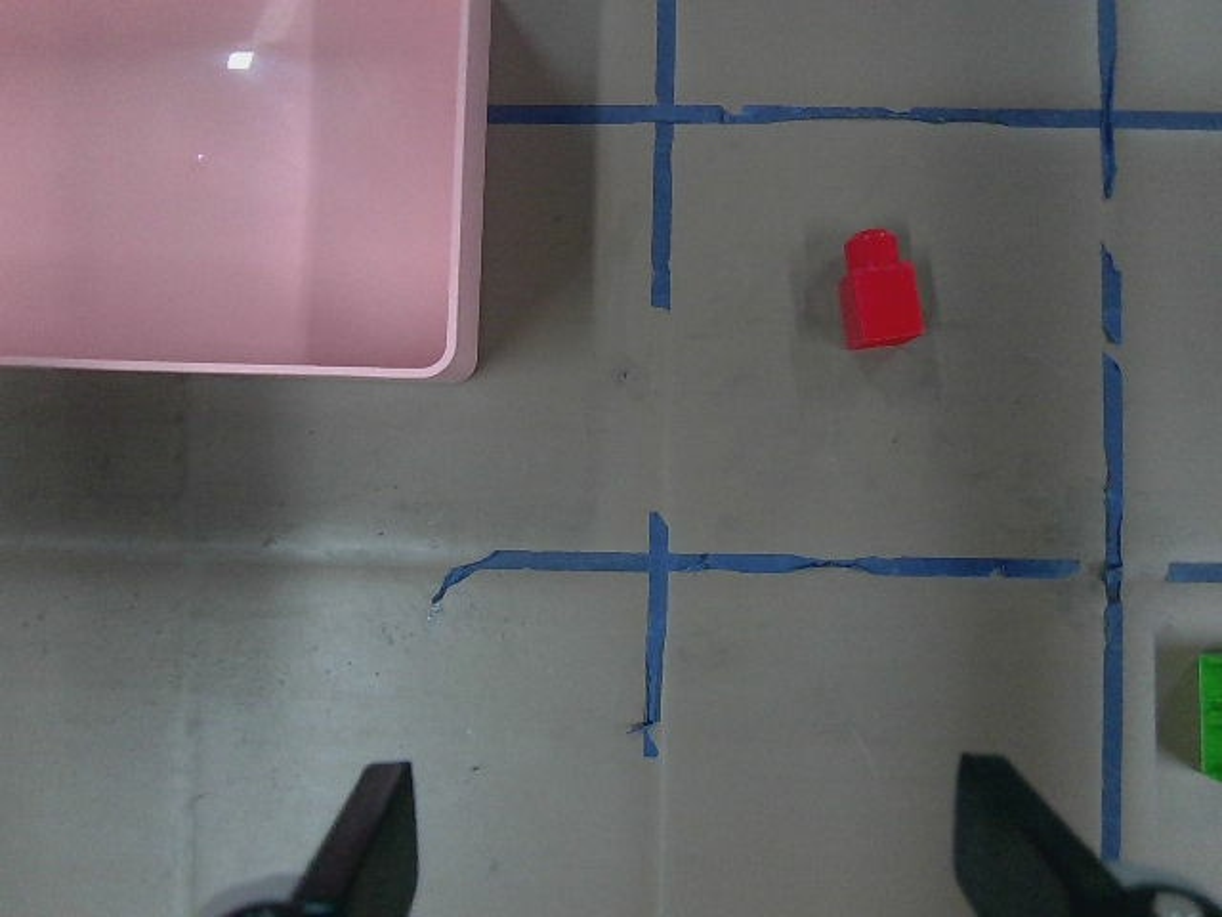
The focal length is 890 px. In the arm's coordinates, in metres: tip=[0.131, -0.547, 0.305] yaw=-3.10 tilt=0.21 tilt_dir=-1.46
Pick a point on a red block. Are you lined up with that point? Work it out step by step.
Red block: at (881, 297)
Going straight down, the gripper lands at: (650, 624)
Gap right in the image ≈ 0.118 m
Gap up in the image ≈ 0.160 m
Image right, in the arm's axes = (cos(yaw), sin(yaw)) = (cos(-3.10), sin(-3.10)) = (-0.999, -0.042)
Image up, in the arm's axes = (-sin(yaw), cos(yaw)) = (0.042, -0.999)
Move = gap right × image right + gap up × image up = 0.118 × (-0.999, -0.042) + 0.160 × (0.042, -0.999) = (-0.111, -0.165) m
Target = tip + move = (0.131, -0.547) + (-0.111, -0.165) = (0.020, -0.712) m
Length of the move = √((-0.111)² + (-0.165)²) = 0.199 m
Lined up (within 0.02 m)? 0.199 ≥ 0.02, so no
